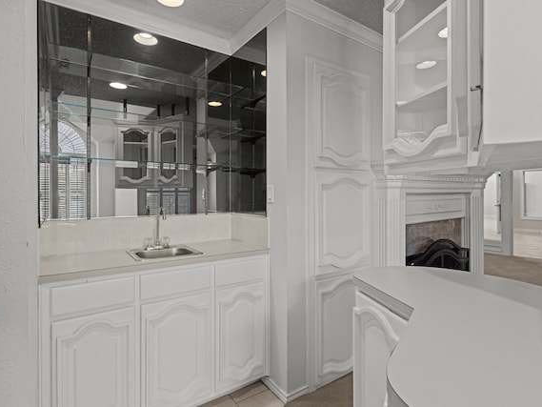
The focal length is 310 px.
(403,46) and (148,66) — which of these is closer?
(403,46)

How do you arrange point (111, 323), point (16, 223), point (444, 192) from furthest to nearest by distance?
point (444, 192)
point (111, 323)
point (16, 223)

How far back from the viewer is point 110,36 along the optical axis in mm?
2104

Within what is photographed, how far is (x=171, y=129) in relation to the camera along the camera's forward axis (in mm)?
2410

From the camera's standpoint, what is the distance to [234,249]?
84.7 inches

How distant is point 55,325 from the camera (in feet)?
4.71

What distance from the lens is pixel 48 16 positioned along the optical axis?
1.82 metres

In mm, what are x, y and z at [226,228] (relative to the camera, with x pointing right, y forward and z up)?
(-377, 2612, -207)

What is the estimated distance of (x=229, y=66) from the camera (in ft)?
8.42

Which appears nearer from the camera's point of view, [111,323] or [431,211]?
[111,323]

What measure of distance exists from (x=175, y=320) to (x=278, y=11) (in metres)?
2.00

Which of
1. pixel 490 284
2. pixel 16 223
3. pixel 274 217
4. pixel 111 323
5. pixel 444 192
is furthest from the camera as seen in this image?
pixel 444 192

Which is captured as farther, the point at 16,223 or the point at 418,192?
the point at 418,192

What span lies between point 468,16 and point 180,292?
1.74 metres

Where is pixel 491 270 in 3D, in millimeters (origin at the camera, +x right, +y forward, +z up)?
(3657, 5310, -1110)

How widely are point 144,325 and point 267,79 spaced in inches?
67.6

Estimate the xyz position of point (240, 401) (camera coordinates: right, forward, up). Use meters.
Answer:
(-0.19, 1.97, -1.25)

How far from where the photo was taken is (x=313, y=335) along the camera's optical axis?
210 cm

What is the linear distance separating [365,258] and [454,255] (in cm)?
121

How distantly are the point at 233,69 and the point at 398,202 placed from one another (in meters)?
1.69

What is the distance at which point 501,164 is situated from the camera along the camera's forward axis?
1017 mm

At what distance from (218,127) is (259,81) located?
530mm

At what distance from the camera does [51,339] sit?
1.43 meters
